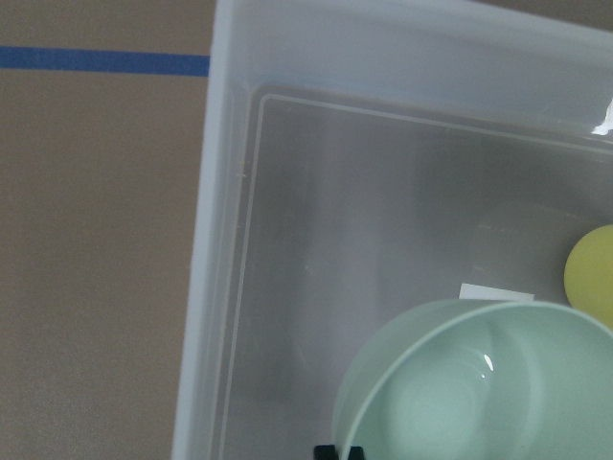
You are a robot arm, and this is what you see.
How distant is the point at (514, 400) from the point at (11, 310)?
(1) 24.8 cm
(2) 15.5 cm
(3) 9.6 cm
1
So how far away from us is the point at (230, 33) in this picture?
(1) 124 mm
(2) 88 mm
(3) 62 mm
1
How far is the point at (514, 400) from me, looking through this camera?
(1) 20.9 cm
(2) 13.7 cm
1
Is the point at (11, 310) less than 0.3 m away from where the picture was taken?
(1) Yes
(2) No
1
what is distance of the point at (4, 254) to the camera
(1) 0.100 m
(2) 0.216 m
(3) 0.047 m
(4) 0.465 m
2
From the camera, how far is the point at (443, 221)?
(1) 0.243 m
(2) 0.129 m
1
